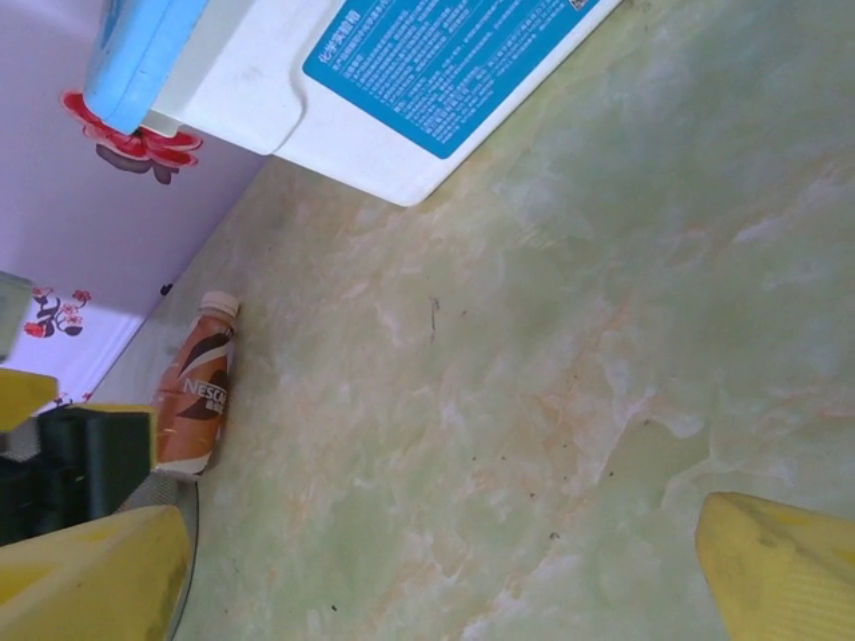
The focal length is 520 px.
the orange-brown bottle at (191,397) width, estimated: 5 cm
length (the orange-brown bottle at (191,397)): 16 cm
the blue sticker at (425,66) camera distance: 25 cm
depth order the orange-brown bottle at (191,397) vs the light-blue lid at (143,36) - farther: the orange-brown bottle
